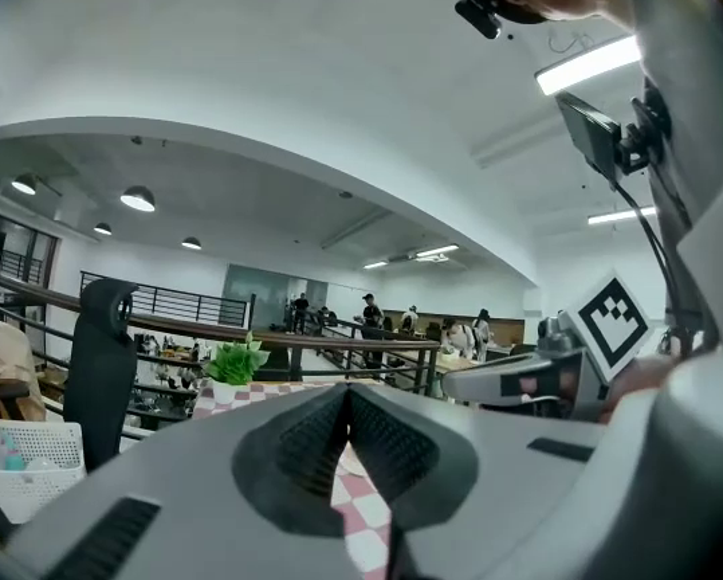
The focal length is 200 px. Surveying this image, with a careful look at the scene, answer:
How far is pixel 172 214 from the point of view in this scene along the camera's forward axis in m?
3.760

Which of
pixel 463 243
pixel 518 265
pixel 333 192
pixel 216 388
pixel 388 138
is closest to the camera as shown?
pixel 216 388

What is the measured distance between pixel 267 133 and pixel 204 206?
4277mm

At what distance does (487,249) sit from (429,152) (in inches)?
53.36

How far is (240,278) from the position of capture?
506.6cm

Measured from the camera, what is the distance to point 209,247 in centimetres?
441.0

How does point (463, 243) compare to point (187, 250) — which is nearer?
point (463, 243)

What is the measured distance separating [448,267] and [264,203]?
4956 mm

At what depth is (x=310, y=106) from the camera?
3.942 ft

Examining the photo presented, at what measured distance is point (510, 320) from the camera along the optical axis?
411.5 cm

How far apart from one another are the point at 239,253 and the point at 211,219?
1.203 metres

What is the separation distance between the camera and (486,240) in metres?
2.339

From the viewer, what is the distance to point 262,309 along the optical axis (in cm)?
534.3

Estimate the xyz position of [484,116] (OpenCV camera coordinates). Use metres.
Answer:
(1.538, -2.064, 1.783)

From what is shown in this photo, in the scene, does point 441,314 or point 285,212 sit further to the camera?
point 441,314

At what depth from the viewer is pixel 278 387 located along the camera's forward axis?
916 millimetres

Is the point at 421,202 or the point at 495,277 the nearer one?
the point at 421,202

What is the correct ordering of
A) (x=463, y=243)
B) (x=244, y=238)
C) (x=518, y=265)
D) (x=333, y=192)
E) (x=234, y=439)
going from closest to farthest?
(x=234, y=439), (x=463, y=243), (x=518, y=265), (x=333, y=192), (x=244, y=238)

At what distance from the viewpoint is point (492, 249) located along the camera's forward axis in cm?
242.3

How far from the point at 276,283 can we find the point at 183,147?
4.054 metres

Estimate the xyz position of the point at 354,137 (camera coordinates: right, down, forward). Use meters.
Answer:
(-0.034, -1.235, 1.400)

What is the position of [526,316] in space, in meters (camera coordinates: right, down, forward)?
(3.611, 0.588, 3.802)

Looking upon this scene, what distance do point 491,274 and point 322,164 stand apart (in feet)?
15.939
